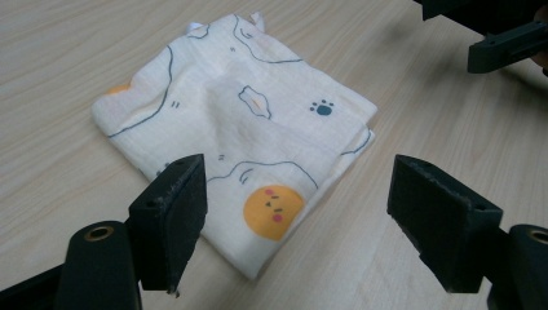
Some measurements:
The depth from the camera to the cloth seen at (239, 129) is 18.3 cm.
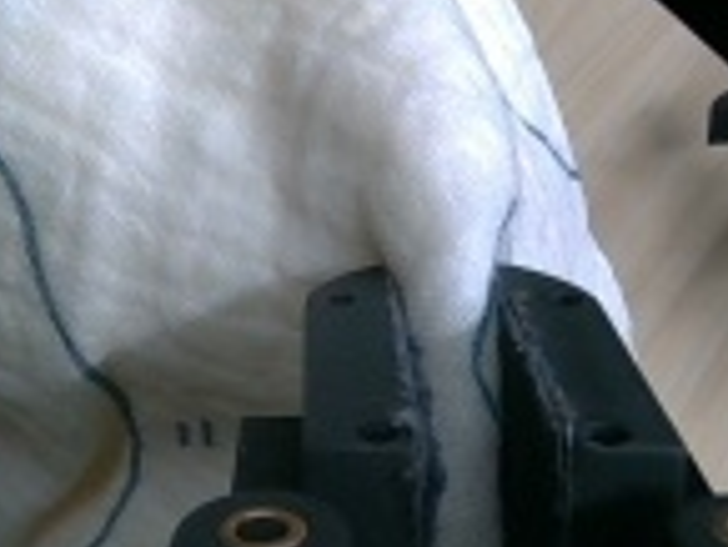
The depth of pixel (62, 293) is 12.0 cm.
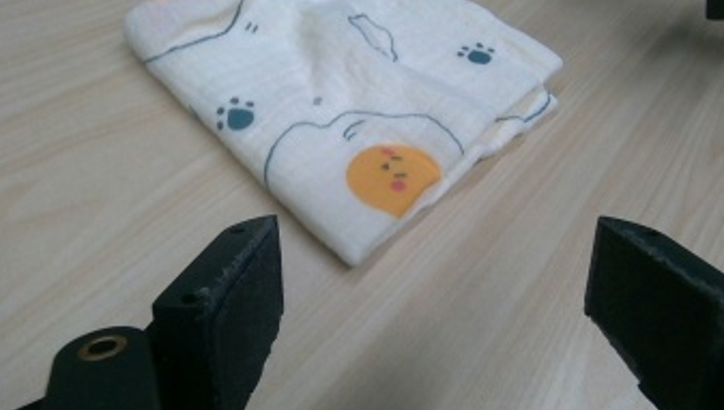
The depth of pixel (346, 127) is 18.8 cm.
